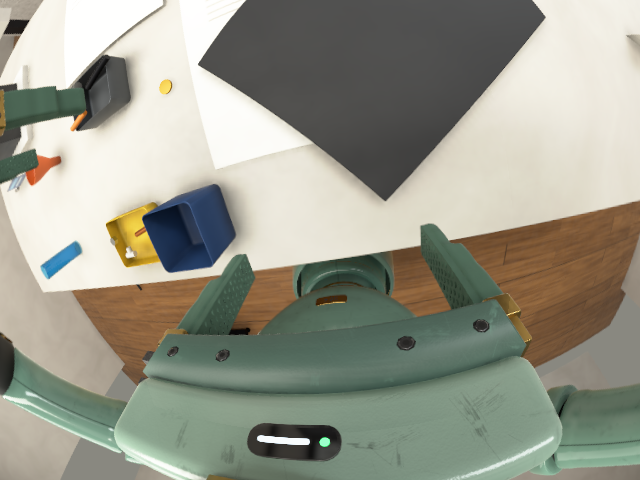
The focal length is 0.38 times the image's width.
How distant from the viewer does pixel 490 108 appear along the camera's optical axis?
0.902 ft

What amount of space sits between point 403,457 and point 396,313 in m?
0.404

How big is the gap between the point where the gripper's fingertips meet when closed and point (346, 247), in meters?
0.248

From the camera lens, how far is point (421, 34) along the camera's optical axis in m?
0.229

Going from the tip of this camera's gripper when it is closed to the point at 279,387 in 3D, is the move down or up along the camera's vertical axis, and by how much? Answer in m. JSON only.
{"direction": "down", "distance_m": 0.026}

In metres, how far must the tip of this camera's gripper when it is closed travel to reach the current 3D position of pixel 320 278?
0.501

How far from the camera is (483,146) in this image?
30.4 cm

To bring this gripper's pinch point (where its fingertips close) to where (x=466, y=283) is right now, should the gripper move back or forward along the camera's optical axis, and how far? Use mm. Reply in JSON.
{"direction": "back", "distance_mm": 68}

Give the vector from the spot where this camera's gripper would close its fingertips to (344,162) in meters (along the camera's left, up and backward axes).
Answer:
(-0.025, 0.114, -0.169)

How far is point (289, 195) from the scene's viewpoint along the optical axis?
1.199 ft

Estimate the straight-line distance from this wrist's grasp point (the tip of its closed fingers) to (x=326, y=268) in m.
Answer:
0.493

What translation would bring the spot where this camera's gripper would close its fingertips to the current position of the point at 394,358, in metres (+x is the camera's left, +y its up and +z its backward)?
(-0.009, -0.019, 0.101)

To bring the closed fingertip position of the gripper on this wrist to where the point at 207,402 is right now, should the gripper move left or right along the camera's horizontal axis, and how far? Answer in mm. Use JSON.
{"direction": "left", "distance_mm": 35}

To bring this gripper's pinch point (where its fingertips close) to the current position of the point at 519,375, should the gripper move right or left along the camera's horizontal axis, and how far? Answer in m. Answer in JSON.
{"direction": "right", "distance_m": 0.034}

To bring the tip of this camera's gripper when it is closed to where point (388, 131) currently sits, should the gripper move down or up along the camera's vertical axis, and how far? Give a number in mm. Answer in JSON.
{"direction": "up", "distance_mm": 153}

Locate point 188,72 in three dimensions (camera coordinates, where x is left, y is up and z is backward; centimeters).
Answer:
(20.5, 26.1, -28.1)

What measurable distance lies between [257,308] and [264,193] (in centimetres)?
129.1

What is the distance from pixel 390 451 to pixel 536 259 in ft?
6.162

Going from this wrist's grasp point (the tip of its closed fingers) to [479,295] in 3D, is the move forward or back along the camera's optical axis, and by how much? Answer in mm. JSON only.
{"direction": "back", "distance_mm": 77}

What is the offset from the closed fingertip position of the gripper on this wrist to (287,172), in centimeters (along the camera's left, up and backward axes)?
(5.6, 10.8, -19.7)
